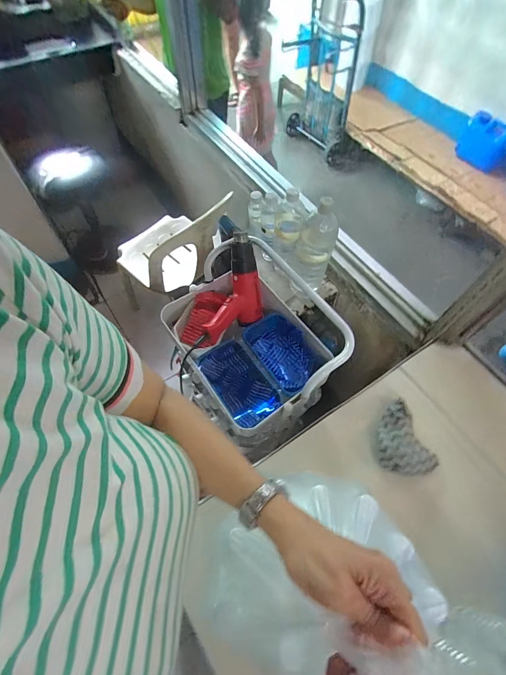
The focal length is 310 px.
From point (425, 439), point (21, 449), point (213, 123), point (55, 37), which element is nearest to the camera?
point (21, 449)

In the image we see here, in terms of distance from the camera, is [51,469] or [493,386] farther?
[493,386]

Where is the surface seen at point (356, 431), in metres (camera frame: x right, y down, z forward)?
(0.218, 0.201, 0.640)

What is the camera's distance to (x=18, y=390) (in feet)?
0.536

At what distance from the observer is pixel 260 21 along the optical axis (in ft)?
5.464

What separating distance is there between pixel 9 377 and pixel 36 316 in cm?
3.9

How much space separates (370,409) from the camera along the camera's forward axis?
0.658 m

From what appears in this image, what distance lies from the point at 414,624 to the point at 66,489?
0.229 m

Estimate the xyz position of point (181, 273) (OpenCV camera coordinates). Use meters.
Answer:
(-0.350, -0.306, 1.575)

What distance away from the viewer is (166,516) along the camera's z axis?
0.763 ft

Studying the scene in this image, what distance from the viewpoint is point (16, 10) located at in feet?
5.230

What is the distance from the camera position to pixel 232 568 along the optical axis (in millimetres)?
316

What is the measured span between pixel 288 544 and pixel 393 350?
80.3 centimetres

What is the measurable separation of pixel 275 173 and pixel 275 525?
4.051 ft

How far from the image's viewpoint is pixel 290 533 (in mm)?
230

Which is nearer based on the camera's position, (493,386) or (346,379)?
(493,386)

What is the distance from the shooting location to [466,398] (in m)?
0.687

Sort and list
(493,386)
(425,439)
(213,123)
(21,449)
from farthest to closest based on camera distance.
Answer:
(213,123)
(493,386)
(425,439)
(21,449)

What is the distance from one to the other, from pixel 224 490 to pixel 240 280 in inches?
23.86

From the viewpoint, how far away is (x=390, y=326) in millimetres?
893

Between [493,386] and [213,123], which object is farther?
[213,123]

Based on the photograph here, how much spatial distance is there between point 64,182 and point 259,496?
1974mm

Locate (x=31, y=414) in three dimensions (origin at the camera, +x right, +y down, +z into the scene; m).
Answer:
(-0.118, 0.042, 0.166)
